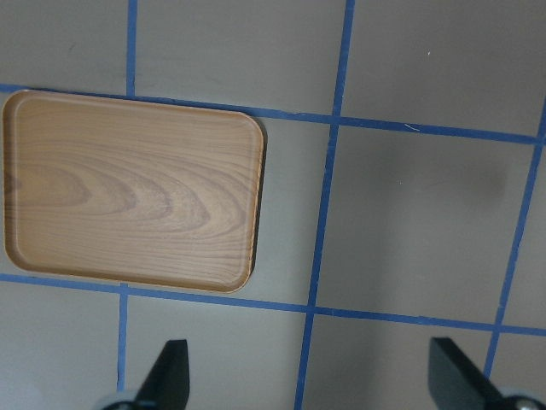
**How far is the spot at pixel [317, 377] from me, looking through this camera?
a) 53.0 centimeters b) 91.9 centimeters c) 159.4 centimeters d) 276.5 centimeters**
a)

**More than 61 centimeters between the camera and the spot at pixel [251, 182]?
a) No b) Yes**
a)

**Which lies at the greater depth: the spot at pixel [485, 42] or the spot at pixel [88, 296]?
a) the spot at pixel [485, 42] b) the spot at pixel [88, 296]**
b)

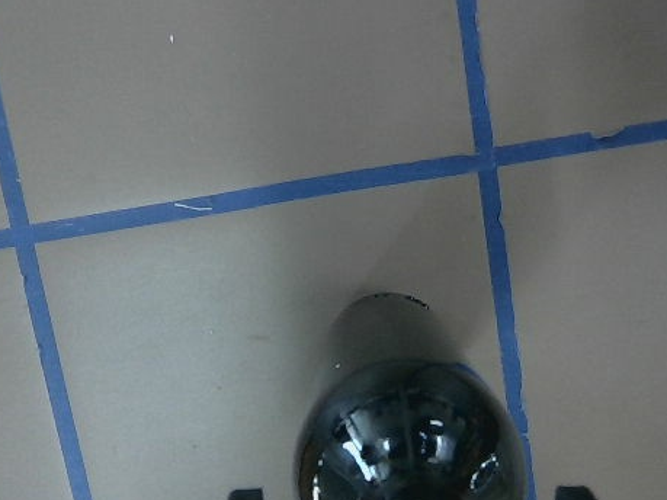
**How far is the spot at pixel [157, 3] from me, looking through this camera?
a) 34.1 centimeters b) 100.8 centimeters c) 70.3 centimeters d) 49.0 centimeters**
a)

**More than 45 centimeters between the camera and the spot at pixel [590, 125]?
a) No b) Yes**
a)

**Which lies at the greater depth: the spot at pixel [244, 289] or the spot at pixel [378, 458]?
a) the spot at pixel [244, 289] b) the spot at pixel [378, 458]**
a)

